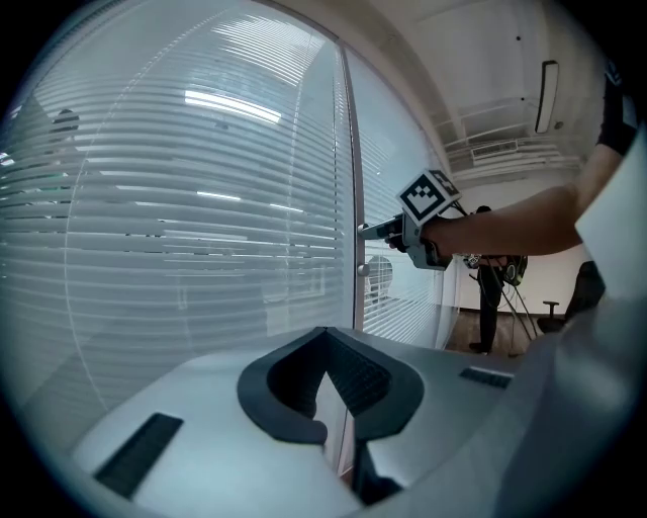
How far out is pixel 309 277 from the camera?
0.931 feet

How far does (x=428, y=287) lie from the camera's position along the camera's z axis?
0.759 meters

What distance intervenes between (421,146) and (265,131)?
4.046 feet

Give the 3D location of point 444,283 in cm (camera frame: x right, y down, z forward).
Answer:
(95.6, 20.7, 101.5)

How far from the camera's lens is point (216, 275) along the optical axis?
186mm

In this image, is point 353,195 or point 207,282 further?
point 353,195

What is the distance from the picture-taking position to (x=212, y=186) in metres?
0.180

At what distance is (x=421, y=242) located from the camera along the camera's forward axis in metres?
0.230

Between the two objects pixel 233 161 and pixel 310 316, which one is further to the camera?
pixel 310 316

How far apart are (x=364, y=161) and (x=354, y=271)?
32.5 cm

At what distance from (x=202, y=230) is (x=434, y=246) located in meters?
0.353

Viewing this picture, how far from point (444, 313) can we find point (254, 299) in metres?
1.494

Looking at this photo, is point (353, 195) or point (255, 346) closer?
point (255, 346)

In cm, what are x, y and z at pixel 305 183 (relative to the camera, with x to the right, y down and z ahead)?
(-3.5, -14.5, 28.0)

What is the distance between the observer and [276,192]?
0.244 meters

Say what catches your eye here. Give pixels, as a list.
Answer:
- person (489, 305)

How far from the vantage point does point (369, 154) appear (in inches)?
16.48

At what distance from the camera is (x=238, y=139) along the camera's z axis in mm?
195
